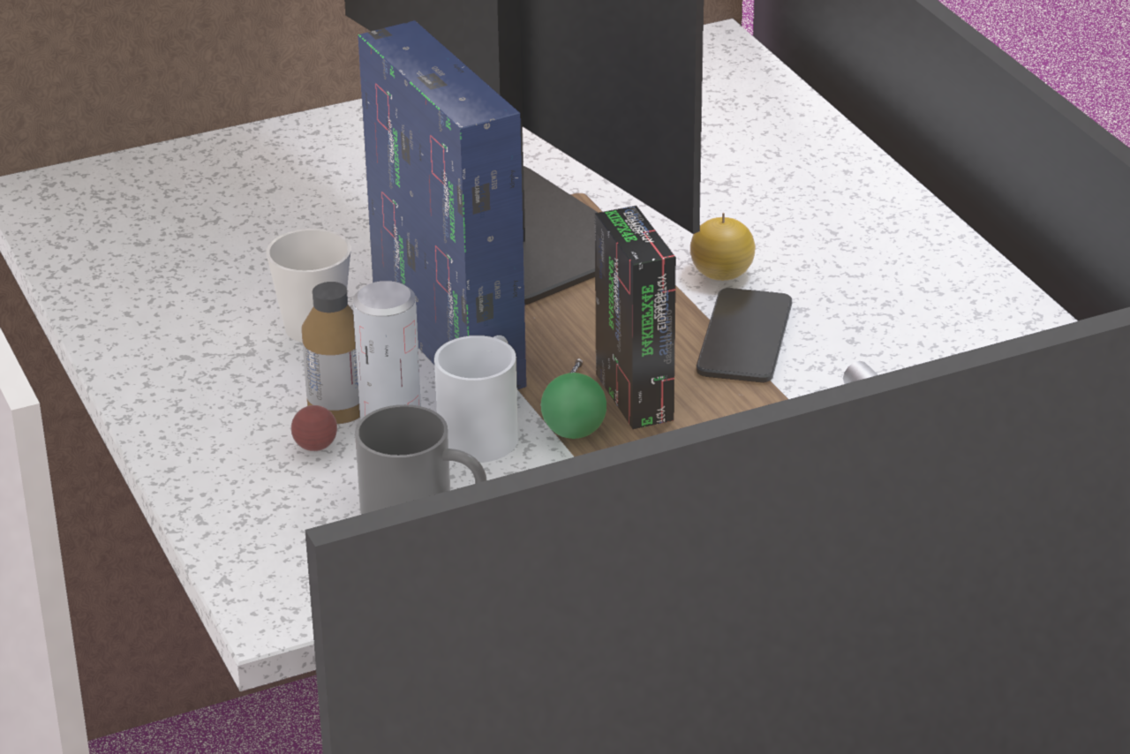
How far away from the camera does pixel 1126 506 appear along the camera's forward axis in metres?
2.068

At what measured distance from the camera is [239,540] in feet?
7.405

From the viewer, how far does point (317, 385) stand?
2.378 metres

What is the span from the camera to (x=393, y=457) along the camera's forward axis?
7.288 feet

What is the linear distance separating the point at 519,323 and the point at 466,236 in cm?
11.4

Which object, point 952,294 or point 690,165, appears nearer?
point 690,165

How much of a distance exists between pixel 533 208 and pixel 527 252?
8.4 cm

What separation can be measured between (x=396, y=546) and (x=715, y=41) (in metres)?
1.334

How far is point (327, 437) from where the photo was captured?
2343 millimetres

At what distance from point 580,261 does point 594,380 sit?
188 millimetres

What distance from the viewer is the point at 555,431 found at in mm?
2355

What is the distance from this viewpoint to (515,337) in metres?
2.405

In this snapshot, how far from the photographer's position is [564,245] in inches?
103.30

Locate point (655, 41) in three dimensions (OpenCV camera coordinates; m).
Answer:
(0.077, -0.286, 2.343)

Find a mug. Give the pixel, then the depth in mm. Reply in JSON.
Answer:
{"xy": [478, 395], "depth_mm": 2307}

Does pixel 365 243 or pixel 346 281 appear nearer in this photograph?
pixel 346 281

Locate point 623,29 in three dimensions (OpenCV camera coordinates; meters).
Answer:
(0.051, -0.301, 2.375)

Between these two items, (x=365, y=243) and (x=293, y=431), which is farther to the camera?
(x=365, y=243)

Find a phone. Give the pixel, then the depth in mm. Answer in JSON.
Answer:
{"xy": [744, 335], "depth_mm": 2492}
